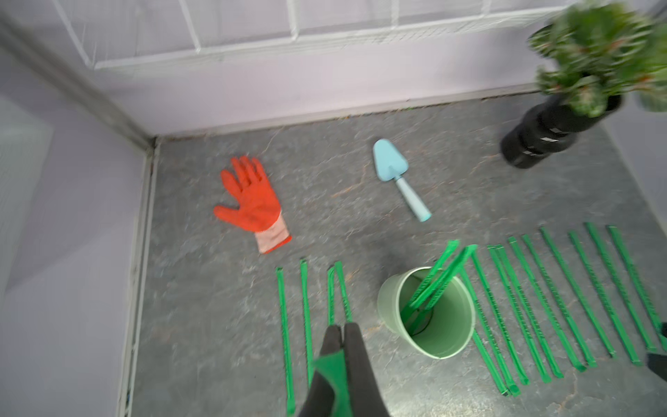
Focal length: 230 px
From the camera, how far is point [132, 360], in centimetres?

43.7 cm

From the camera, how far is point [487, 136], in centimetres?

57.8 cm

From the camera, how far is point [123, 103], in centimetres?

50.1 cm

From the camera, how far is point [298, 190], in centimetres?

53.9 cm

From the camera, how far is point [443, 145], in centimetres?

57.2 cm

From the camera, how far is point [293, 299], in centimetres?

46.5 cm

